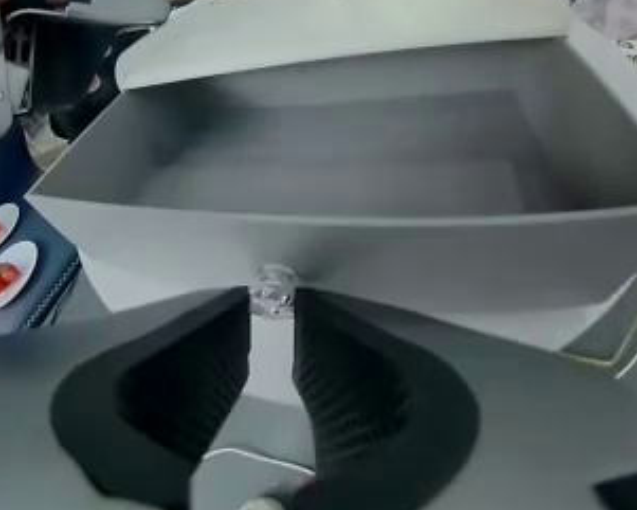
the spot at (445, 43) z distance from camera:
11.2 cm.
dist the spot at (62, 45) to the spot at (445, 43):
23.3 cm.
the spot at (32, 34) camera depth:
11.8 cm.
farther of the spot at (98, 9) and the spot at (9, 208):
The spot at (9, 208).
